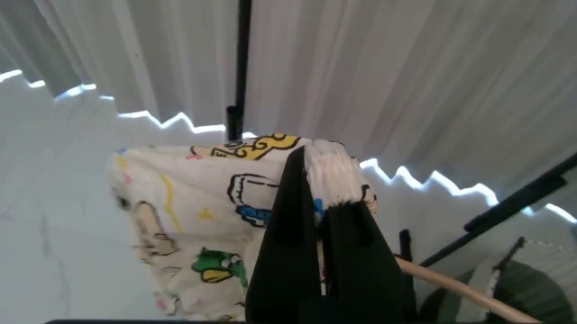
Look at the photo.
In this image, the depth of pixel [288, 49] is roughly 1.088 meters.
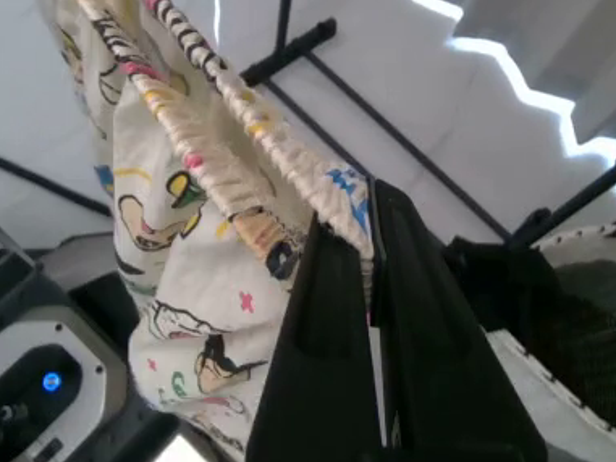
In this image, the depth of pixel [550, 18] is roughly 1.268 meters.
